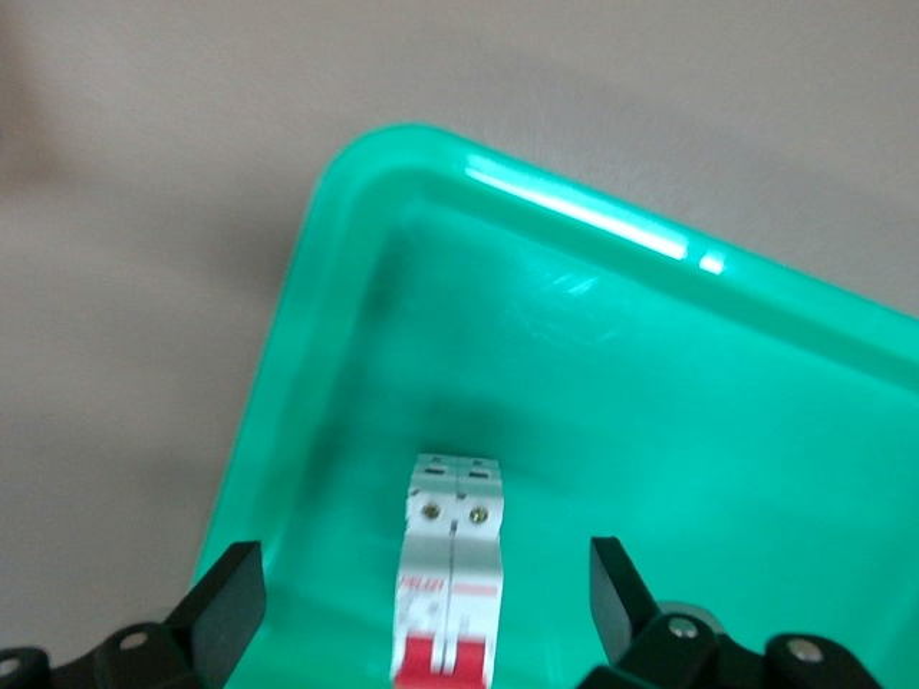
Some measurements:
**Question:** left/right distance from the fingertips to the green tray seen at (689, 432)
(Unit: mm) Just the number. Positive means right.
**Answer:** +109

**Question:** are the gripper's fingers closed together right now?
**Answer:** no, they're spread wide apart.

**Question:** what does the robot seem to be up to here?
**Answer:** picking up or placing a circuit breaker

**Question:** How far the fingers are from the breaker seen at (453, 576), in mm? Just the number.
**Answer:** 28

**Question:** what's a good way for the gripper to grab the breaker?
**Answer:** pinch it by its two long sides

